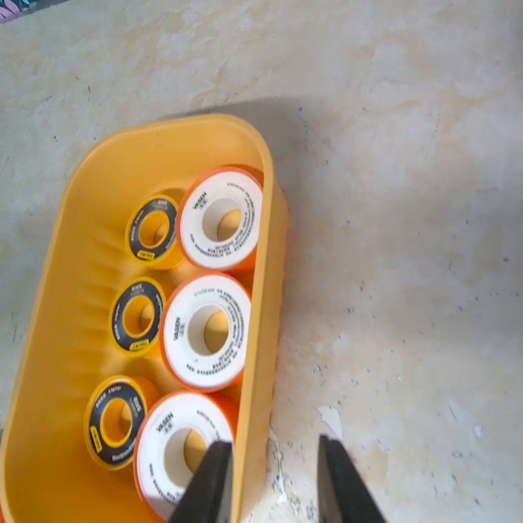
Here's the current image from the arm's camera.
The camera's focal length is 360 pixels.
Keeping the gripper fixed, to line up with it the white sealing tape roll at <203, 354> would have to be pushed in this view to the right.
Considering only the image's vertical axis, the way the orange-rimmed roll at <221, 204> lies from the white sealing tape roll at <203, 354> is up.
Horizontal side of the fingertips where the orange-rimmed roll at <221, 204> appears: left
